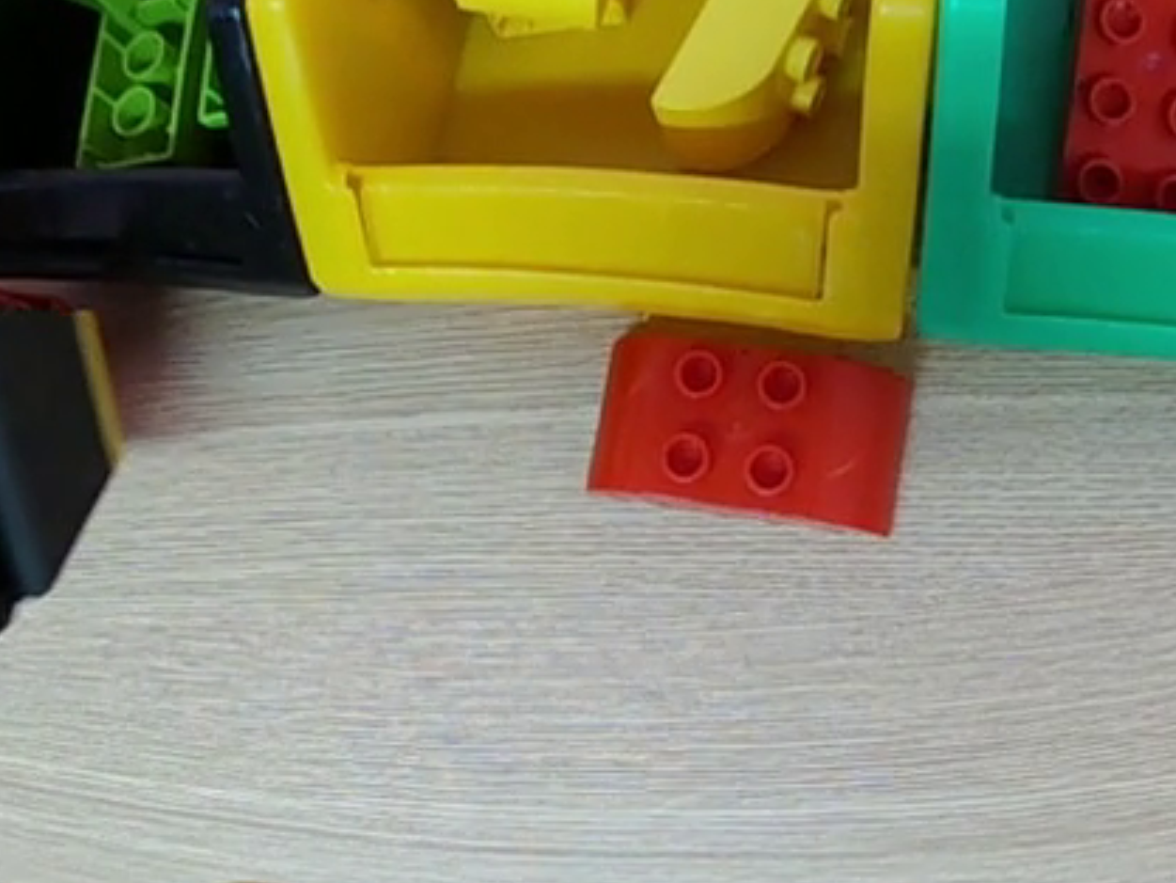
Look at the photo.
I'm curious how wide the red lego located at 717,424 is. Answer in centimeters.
3.1
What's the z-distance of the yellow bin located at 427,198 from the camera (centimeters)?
21.9
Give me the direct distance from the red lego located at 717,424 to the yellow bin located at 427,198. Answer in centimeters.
7.0
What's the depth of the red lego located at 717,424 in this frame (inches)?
9.0
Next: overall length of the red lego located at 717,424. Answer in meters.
0.060
